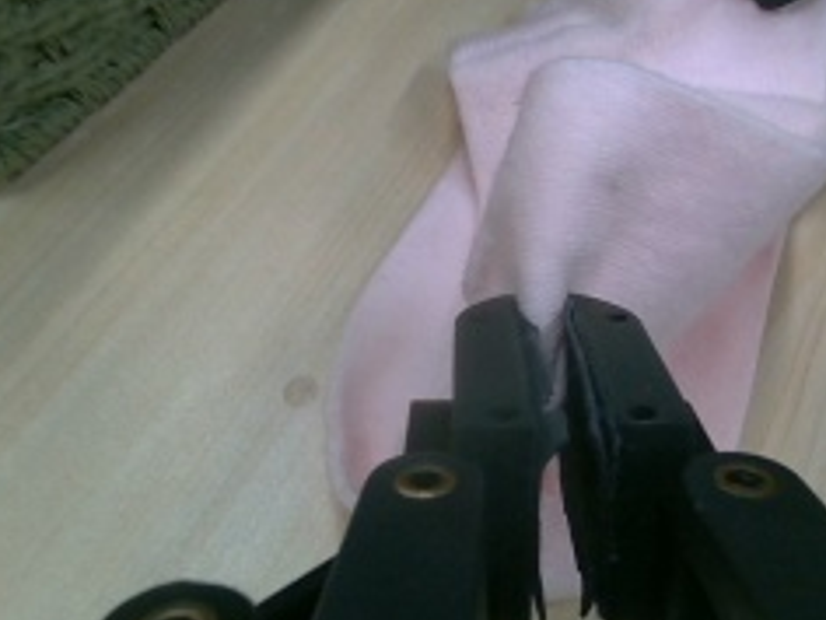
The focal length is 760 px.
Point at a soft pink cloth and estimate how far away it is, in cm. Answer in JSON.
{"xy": [663, 110], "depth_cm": 13.5}
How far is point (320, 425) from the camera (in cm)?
14.1
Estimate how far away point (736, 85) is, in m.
0.17
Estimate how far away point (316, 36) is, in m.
0.20
